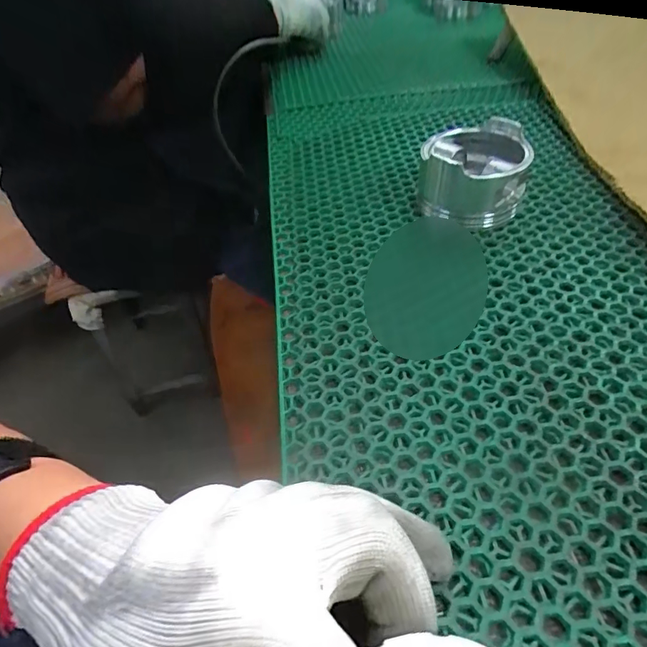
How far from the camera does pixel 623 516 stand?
0.647 feet

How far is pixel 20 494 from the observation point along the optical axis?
0.20 metres

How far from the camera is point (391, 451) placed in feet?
0.75

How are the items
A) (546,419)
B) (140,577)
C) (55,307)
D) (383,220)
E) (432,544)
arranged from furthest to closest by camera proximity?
(55,307) → (383,220) → (546,419) → (432,544) → (140,577)

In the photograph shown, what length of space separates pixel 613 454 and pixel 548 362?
5.7 centimetres

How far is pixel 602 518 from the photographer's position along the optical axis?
19.7 cm

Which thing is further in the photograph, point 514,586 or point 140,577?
point 514,586

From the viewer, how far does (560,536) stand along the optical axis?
0.19 meters

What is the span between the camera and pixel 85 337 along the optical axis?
108.4 centimetres

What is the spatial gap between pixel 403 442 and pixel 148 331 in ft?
3.36

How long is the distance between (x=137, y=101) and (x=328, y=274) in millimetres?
328

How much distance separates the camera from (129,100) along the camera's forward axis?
0.48 meters

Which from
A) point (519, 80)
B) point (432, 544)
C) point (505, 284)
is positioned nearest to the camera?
point (432, 544)

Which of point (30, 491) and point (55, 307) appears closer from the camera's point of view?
point (30, 491)

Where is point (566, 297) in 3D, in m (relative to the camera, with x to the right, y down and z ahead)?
(0.153, -0.016, 0.289)

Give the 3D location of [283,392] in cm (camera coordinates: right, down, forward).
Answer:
(-2.2, 3.9, 25.8)

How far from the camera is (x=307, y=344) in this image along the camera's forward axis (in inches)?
10.99

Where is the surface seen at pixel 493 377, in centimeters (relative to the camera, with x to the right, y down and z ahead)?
(9.3, 3.0, 25.2)

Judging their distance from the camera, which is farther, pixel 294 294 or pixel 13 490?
pixel 294 294

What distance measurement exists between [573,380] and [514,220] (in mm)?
150

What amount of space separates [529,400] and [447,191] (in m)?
0.18

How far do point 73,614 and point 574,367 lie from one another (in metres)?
0.25

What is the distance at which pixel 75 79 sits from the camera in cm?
44.1
